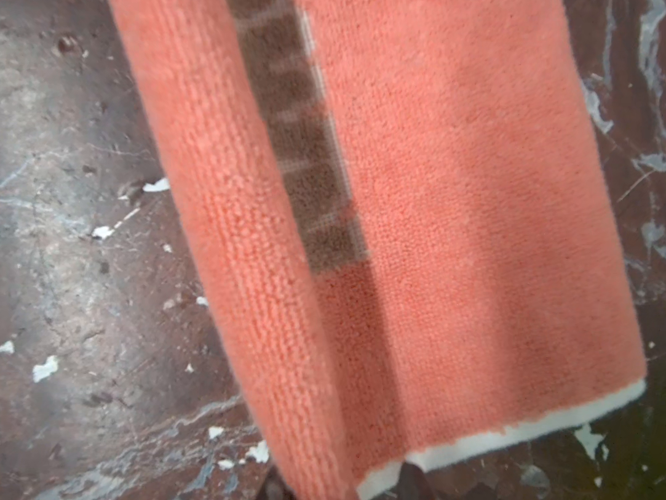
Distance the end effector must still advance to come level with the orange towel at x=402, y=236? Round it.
Around 0.04 m to go.
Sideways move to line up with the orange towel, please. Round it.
Estimate: 0.02 m right.
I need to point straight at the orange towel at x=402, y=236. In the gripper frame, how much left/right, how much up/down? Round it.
Shift 0.02 m right and 0.04 m up.
